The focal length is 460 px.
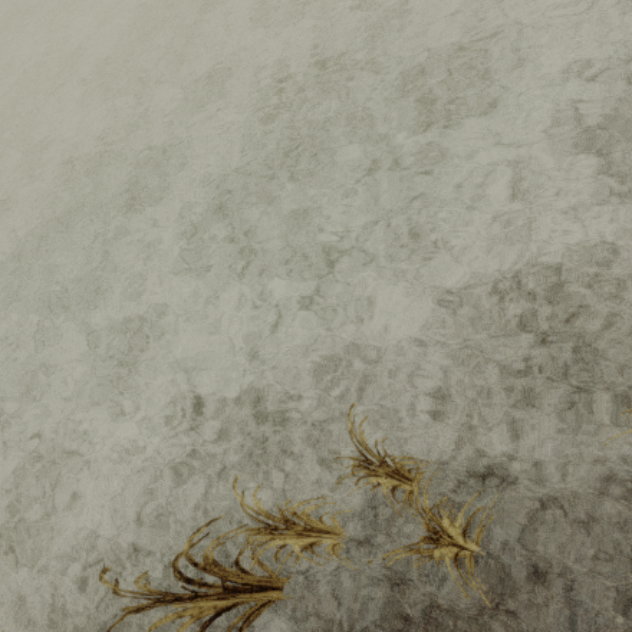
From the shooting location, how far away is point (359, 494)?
3892mm

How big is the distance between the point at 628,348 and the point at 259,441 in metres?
3.37

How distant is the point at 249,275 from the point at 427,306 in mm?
2431

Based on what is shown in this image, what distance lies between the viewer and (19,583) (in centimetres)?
541

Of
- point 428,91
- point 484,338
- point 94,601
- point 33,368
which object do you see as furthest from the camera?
point 33,368

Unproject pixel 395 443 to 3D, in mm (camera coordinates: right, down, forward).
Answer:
(704, 1108, 3947)

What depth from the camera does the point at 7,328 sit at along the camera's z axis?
323 inches

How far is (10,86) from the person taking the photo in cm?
1519

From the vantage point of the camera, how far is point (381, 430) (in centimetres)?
407

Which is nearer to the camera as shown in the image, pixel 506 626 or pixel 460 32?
pixel 506 626

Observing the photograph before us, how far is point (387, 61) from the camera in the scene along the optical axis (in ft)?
20.9

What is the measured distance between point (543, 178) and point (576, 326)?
1609 millimetres

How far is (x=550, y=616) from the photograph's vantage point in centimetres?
289

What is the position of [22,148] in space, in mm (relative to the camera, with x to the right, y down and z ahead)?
(-7298, -4169, 11966)

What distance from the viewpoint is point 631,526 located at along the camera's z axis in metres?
2.89

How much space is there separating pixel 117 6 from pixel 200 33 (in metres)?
5.71

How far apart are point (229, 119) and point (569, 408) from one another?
6.75 meters

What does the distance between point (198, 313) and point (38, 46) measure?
15.3 meters

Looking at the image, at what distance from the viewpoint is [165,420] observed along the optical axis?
544cm

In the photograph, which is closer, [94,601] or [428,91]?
[94,601]

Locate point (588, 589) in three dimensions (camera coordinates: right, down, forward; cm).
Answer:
(177, 177, 285)

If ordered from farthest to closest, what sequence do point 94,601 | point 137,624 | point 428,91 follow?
1. point 428,91
2. point 94,601
3. point 137,624

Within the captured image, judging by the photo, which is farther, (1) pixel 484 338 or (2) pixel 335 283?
(2) pixel 335 283
